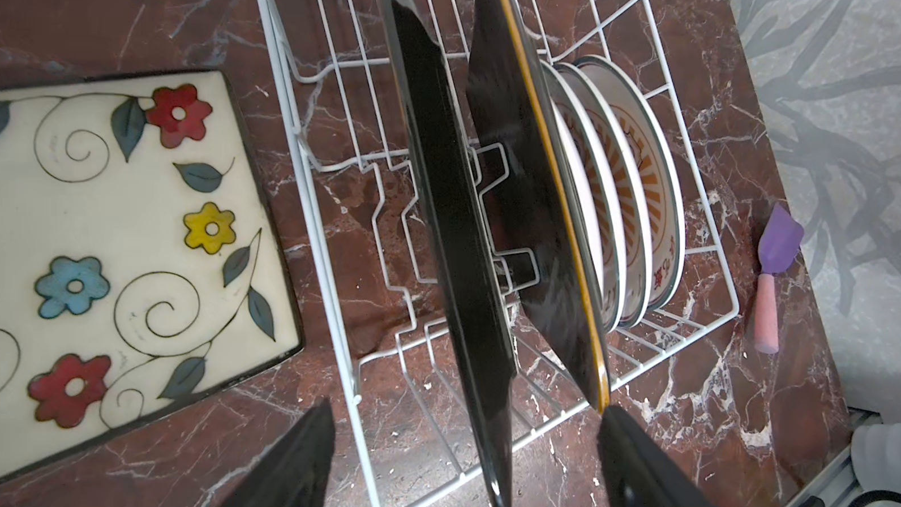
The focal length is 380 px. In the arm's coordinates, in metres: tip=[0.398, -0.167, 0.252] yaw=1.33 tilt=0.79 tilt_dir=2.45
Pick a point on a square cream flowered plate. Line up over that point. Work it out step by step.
Square cream flowered plate: pixel (107, 283)
Going straight down, the gripper lands at: (341, 346)
Error right in the picture ≈ -0.152 m
Error up in the picture ≈ 0.043 m
Picture right, in the arm's axes = (cos(yaw), sin(yaw)) = (cos(1.33), sin(1.33)) = (0.238, 0.971)
Picture up, in the arm's axes = (-sin(yaw), cos(yaw)) = (-0.971, 0.238)
Move = error right · picture right + error up · picture up = -0.152 · (0.238, 0.971) + 0.043 · (-0.971, 0.238) = (-0.078, -0.137) m
Target = tip + move = (0.398, -0.167) + (-0.078, -0.137) = (0.320, -0.304) m
Length of the move = √((-0.078)² + (-0.137)²) = 0.158 m
Lined up before moving (within 0.02 m)? 0.158 ≥ 0.02, so no
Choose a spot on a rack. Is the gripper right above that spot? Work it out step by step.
Rack: pixel (416, 399)
Going straight down, the gripper lands at: (341, 346)
Error right in the picture ≈ 0.063 m
Error up in the picture ≈ -0.043 m
Picture right, in the arm's axes = (cos(yaw), sin(yaw)) = (cos(1.33), sin(1.33)) = (0.238, 0.971)
Picture up, in the arm's axes = (-sin(yaw), cos(yaw)) = (-0.971, 0.238)
Move = error right · picture right + error up · picture up = 0.063 · (0.238, 0.971) + (-0.043) · (-0.971, 0.238) = (0.057, 0.051) m
Target = tip + move = (0.398, -0.167) + (0.057, 0.051) = (0.455, -0.116) m
Length of the move = √(0.057² + 0.051²) = 0.076 m
Lined up (within 0.02 m)? 0.076 ≥ 0.02, so no
